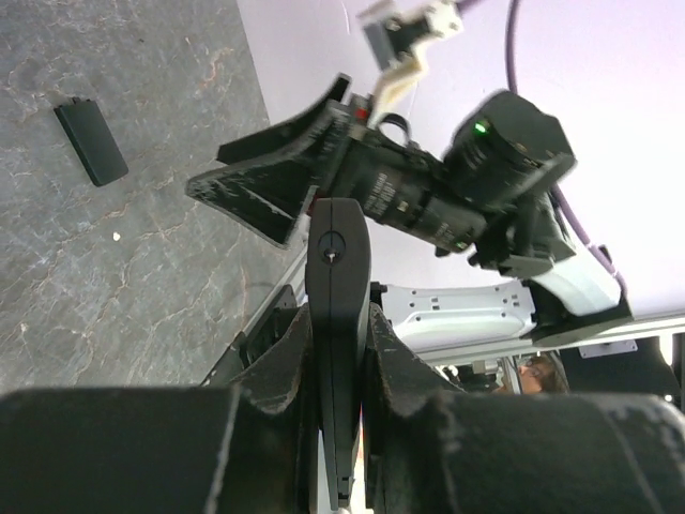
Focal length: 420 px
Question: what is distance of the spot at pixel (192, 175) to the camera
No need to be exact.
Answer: 43 cm

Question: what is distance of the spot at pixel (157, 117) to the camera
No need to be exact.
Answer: 39 cm

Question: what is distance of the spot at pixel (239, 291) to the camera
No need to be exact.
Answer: 49 cm

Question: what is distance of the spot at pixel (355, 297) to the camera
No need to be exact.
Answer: 9 cm

